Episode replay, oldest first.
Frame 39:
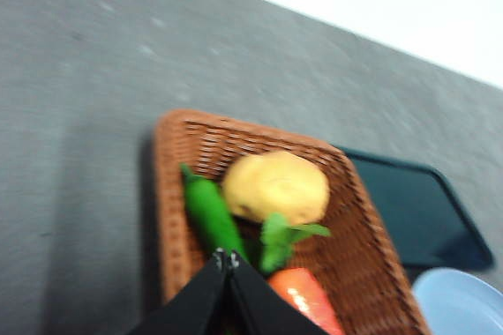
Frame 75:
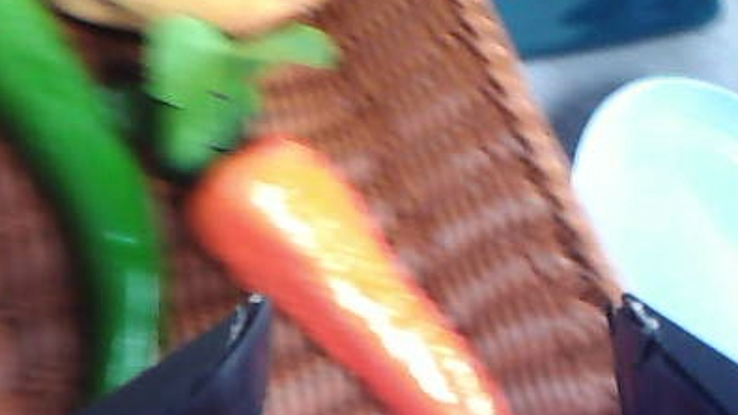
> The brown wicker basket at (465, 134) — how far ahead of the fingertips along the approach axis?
15.6 cm
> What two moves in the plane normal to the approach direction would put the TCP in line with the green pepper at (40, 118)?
left 10.2 cm, up 0.5 cm
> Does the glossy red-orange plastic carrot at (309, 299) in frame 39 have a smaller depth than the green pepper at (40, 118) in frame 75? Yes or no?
no
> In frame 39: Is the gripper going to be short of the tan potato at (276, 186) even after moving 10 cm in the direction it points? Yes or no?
yes
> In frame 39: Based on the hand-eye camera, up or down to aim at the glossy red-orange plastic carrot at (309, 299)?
down
